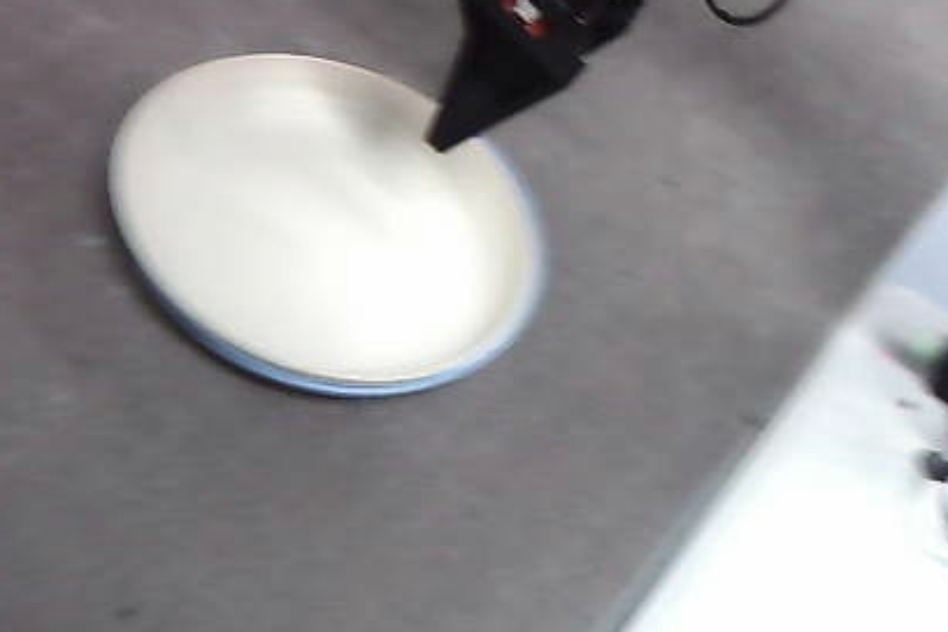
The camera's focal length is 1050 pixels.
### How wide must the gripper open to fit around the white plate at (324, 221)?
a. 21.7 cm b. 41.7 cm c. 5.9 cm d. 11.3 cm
a

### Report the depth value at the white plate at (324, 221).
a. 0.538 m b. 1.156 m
a

